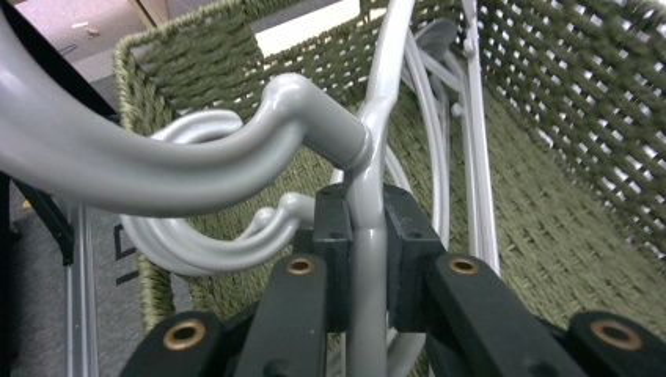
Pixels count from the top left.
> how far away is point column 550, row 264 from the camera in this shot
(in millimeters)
Approx. 213 mm
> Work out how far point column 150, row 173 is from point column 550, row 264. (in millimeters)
Approx. 236 mm
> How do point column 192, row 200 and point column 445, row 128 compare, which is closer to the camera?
Point column 192, row 200
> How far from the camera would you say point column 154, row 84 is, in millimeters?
Approx. 229 mm
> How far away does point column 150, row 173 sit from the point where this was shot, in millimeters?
Approx. 56 mm
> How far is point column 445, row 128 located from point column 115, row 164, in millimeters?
Approx. 245 mm
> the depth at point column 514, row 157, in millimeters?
Approx. 252 mm
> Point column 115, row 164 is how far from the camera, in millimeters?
Approx. 53 mm
